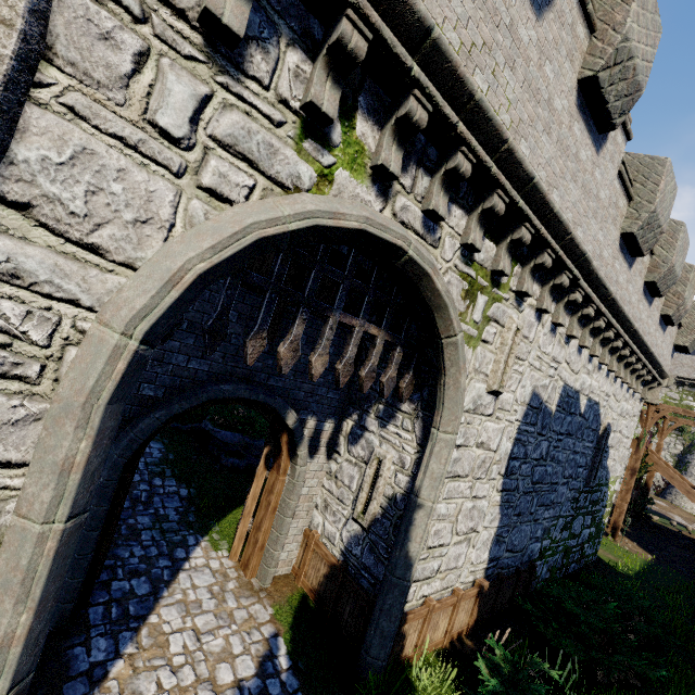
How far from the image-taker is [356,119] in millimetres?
3828

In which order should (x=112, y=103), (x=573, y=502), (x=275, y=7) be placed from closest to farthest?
1. (x=112, y=103)
2. (x=275, y=7)
3. (x=573, y=502)

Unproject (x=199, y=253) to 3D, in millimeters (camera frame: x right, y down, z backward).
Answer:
(-1224, -776, -2869)

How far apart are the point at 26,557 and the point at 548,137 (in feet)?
25.7

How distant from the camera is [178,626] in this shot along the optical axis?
18.5ft

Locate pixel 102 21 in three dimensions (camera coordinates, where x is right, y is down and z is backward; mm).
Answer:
(-1718, -2289, -2438)

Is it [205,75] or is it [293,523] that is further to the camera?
[293,523]

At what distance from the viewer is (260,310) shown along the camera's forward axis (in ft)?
13.9

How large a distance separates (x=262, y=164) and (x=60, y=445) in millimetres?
2878

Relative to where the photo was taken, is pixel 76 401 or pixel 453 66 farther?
pixel 453 66

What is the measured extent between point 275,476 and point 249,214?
228 inches

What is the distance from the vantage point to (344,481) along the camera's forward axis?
24.2 feet

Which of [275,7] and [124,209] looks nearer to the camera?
[124,209]

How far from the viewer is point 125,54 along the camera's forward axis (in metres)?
2.54

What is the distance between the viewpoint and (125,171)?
8.75 feet

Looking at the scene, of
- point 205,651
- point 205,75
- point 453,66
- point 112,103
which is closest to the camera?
point 112,103

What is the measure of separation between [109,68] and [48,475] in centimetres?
299

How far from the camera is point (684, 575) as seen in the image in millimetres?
16844

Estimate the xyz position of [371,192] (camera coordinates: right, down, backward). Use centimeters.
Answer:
(29, -184, -413)

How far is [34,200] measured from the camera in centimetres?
239

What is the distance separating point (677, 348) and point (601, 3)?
1473 cm

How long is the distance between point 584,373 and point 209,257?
10.6 metres

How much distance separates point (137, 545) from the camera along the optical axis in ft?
23.3
